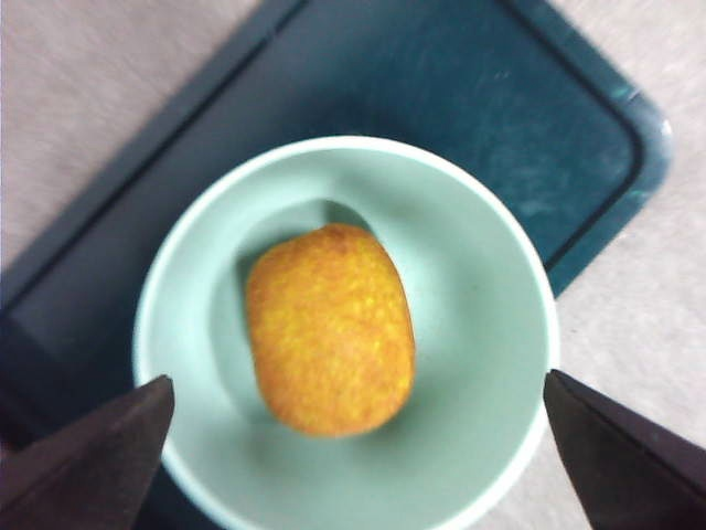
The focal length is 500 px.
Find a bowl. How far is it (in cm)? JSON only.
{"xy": [442, 463], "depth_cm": 16.9}
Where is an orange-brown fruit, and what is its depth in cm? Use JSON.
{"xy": [329, 322], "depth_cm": 16.1}
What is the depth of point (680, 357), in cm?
21.6
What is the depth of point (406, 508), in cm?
16.1
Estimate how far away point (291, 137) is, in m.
0.207
